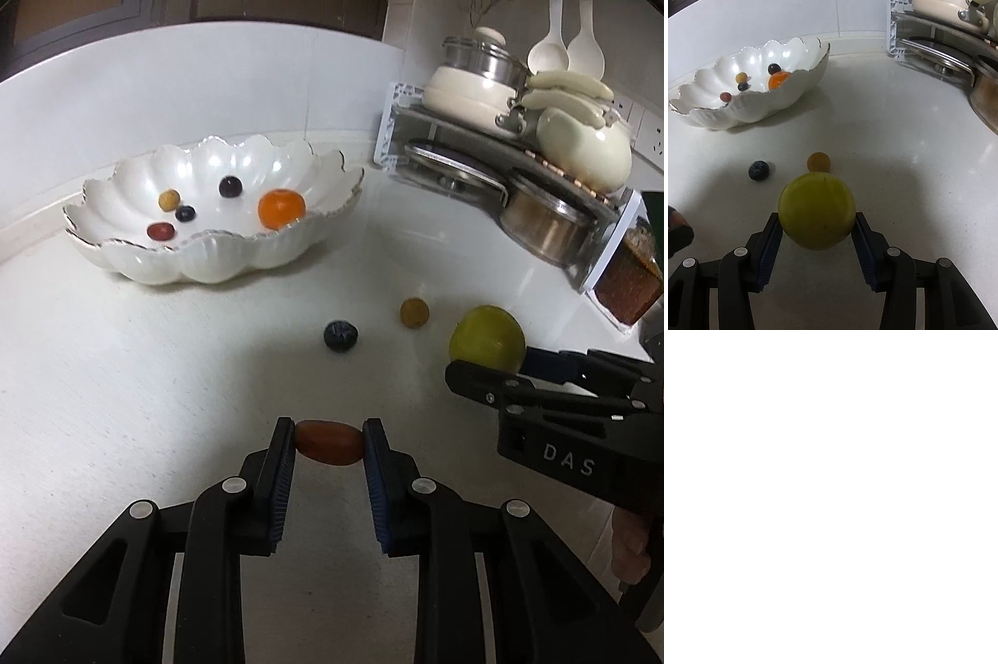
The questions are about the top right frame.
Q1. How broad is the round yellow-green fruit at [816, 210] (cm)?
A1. 4.6cm.

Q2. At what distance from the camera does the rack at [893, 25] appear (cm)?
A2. 29.8cm.

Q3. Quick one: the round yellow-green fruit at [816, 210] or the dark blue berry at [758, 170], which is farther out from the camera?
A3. The dark blue berry.

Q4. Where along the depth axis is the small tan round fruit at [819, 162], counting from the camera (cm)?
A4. 16.8cm.

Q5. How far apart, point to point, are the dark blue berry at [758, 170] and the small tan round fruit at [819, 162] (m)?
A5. 0.061m.

